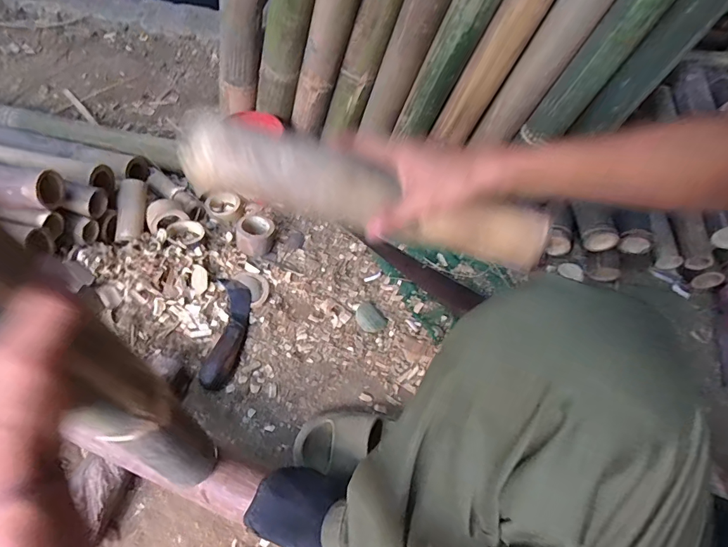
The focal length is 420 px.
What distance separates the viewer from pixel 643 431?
0.633ft

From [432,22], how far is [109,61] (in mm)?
1031

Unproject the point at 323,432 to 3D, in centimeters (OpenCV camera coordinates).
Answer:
(-6.5, 24.5, 65.3)

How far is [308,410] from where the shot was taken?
694 millimetres

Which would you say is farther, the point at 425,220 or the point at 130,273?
the point at 130,273

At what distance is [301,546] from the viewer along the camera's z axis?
490mm

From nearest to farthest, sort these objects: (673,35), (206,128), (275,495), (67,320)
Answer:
(67,320) → (206,128) → (275,495) → (673,35)

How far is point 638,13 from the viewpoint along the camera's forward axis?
70.5cm

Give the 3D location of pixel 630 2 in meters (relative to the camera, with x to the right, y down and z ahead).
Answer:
(0.404, -0.414, 0.697)

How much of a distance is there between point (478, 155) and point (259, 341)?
533 millimetres

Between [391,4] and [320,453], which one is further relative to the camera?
[391,4]

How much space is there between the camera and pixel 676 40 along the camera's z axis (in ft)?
2.437

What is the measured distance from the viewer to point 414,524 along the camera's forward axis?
33.4 cm

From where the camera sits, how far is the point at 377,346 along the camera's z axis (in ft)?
2.592

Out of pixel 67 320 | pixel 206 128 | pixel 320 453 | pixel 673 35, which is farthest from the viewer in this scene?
pixel 673 35

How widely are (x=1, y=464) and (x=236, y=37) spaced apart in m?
0.809

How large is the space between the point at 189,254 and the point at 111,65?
2.741 feet

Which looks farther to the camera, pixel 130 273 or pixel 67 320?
pixel 130 273

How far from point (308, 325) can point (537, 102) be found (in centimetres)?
63.2

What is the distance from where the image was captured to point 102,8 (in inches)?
54.44

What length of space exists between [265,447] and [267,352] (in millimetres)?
165

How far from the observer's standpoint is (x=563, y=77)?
2.654ft

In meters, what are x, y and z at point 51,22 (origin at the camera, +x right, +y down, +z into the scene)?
(-1.039, -0.832, 1.312)
